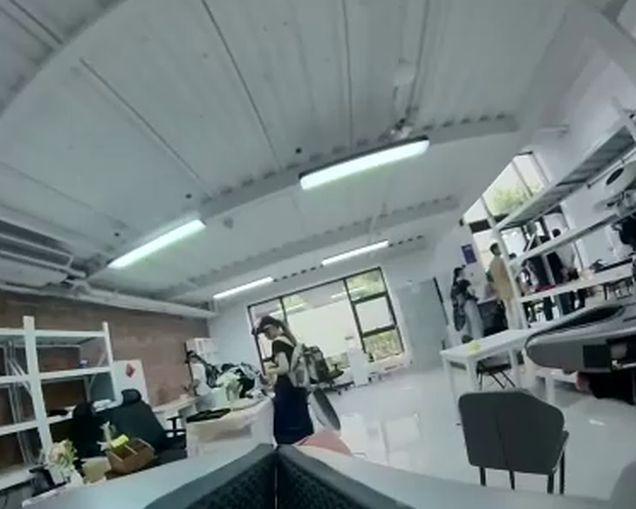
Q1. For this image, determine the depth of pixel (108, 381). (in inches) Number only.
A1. 82.0

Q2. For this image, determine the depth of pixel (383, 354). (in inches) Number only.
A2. 199.9

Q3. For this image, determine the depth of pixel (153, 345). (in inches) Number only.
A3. 143.9

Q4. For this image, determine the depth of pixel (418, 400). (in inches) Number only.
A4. 130.6

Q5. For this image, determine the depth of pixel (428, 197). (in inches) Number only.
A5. 164.3

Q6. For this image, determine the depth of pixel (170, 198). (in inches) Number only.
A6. 92.0

